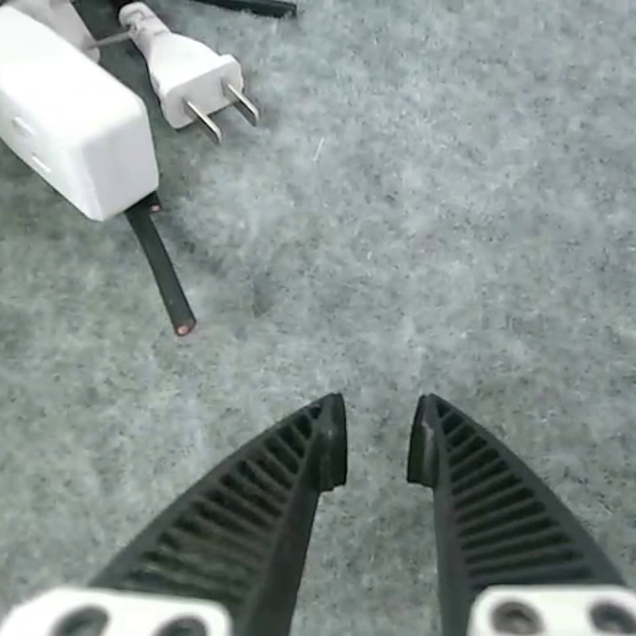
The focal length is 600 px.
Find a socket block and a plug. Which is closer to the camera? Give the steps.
Socket block: pixel (52, 113), depth ≈ 12.7 cm
Plug: pixel (190, 73), depth ≈ 16.8 cm
Compare the depths: 12.7 < 16.8
Answer: socket block
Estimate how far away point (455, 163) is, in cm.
18.4
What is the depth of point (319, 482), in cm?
11.6
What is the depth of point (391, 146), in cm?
18.3
